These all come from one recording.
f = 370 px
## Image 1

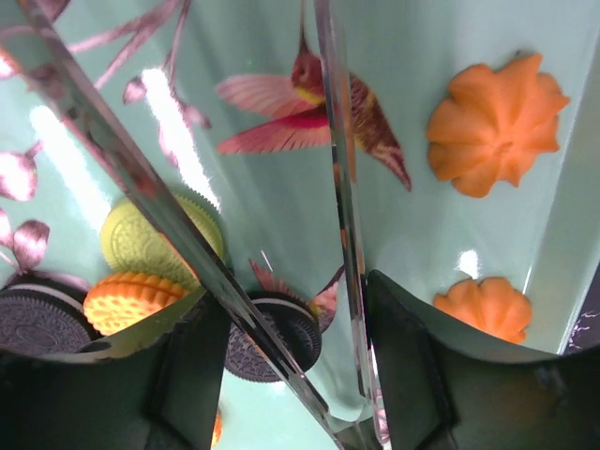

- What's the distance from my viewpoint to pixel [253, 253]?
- around 14.6 centimetres
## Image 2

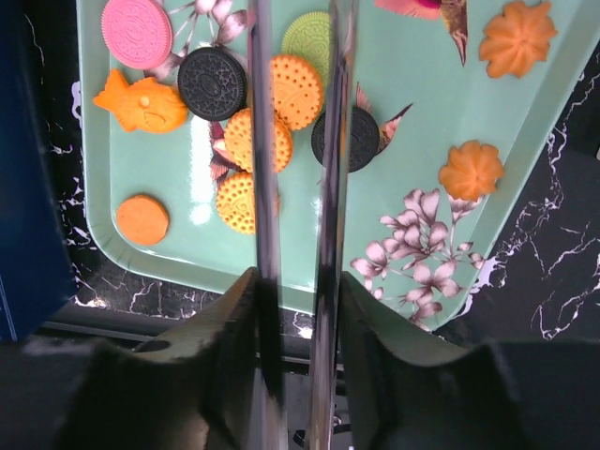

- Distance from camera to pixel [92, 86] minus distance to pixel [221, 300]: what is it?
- around 14.2 centimetres
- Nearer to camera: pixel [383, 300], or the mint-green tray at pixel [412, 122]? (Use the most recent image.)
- the mint-green tray at pixel [412, 122]
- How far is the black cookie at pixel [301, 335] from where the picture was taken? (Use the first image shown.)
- around 15.0 centimetres
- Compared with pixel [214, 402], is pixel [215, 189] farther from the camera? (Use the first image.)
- yes
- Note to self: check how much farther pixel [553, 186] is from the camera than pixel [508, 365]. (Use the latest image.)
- around 23.8 centimetres
